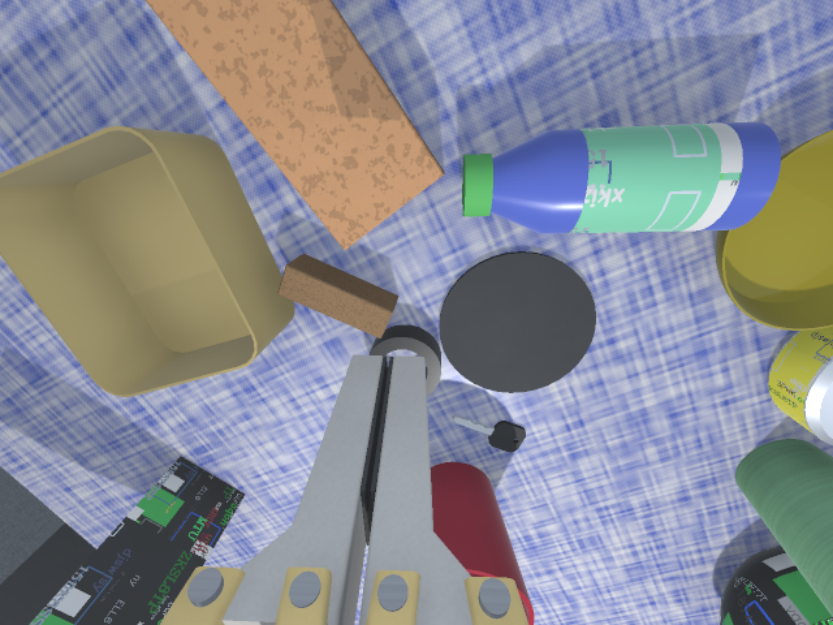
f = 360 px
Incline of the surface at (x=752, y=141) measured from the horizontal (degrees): 41°
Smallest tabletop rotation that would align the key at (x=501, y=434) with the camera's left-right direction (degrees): 21°
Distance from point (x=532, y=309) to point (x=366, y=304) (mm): 105 millimetres
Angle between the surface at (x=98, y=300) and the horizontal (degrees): 90°
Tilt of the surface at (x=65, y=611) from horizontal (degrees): 90°
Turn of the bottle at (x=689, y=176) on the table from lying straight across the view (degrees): 2°
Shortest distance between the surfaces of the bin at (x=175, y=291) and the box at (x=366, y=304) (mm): 8 millimetres
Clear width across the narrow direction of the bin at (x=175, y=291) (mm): 106 millimetres
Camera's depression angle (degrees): 67°
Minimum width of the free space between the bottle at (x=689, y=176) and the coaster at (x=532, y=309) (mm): 20 millimetres
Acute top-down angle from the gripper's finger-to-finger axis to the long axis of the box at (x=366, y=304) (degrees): 23°
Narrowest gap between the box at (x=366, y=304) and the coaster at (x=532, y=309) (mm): 29 millimetres
